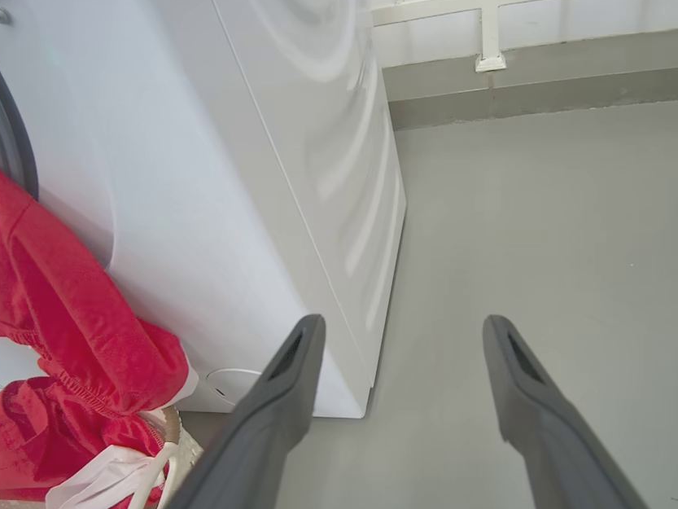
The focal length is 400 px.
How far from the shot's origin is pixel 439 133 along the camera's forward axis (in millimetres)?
912

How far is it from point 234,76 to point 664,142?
0.795 meters

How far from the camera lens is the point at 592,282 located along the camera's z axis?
0.502 meters

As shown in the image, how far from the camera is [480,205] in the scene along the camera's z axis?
2.250 feet

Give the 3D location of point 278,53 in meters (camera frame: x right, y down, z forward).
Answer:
(-0.042, -0.141, 0.289)

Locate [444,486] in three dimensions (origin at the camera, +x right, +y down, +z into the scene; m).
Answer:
(0.104, 0.231, 0.382)

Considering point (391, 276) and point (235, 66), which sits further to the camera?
point (391, 276)

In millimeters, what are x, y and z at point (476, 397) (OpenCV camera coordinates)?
(156, 162, 437)

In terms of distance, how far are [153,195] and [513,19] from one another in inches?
41.31

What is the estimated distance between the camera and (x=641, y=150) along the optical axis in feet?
2.203

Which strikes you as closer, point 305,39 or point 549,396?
point 549,396

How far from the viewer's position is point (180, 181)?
0.251 metres

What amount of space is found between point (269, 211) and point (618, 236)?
531 millimetres

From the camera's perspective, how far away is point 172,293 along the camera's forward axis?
1.097 feet

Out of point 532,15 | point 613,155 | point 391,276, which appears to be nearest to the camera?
point 391,276

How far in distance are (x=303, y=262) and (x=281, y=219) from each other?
0.044m

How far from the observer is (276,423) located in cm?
7.2

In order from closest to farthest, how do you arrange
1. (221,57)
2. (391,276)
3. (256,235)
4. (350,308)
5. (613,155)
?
1. (221,57)
2. (256,235)
3. (350,308)
4. (391,276)
5. (613,155)

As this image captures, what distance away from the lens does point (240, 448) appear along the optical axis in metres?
0.066

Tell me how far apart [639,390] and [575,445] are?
1.456 ft

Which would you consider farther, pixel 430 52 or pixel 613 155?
pixel 430 52

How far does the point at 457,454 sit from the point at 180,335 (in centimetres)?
29.8

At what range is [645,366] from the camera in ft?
1.314
